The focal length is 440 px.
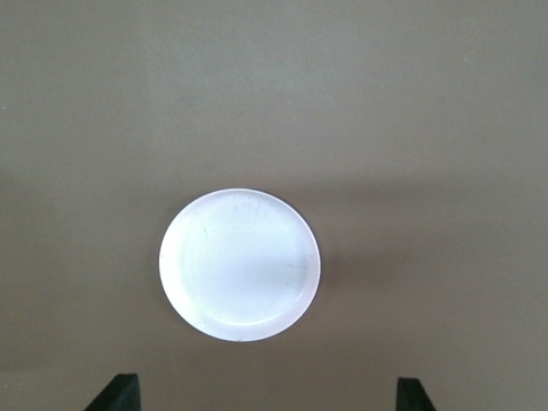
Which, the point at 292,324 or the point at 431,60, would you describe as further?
the point at 292,324

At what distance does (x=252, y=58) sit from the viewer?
1.580 ft

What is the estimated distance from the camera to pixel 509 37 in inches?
18.36

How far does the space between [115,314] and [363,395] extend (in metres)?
0.329

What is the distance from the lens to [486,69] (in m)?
0.473

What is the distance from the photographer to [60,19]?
0.482 metres

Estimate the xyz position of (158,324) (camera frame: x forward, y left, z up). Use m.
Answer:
(0.541, 0.142, -0.147)

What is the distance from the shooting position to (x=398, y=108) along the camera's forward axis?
1.590ft

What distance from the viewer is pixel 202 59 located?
484mm

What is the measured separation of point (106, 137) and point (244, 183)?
16.1 centimetres

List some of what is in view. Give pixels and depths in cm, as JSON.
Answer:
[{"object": "pink plate", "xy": [240, 264], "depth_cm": 52.0}]

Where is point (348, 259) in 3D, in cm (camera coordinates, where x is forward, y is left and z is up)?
(51.7, -9.0, -6.4)

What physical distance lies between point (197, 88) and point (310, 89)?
0.404 feet

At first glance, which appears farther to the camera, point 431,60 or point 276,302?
point 276,302

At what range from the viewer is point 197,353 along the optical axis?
0.546 metres

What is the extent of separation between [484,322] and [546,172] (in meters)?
0.197

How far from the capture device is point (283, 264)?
0.517m
